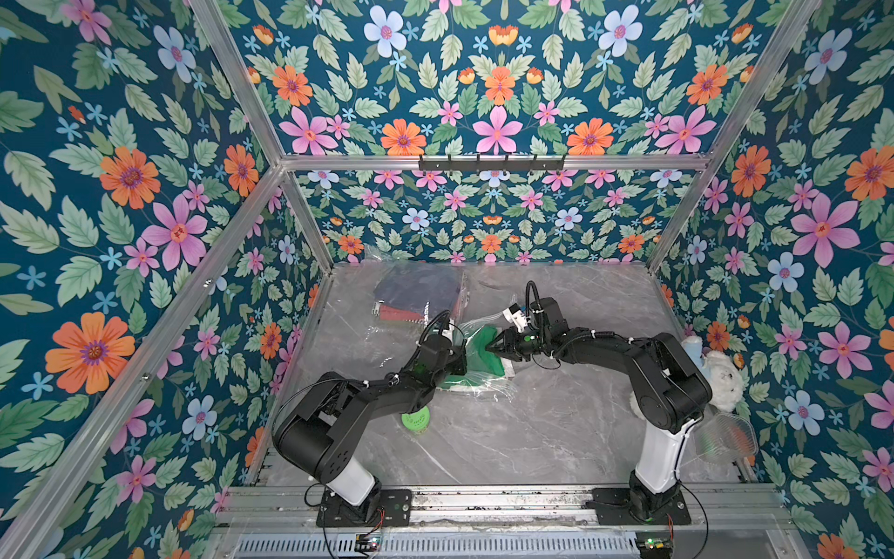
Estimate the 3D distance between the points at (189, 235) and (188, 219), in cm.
3.1
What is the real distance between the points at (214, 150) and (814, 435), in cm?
139.2
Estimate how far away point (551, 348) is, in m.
0.754
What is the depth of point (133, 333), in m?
0.570
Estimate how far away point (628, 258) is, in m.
1.247
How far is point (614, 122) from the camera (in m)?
0.880
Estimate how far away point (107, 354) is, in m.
0.531
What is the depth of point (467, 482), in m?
0.796
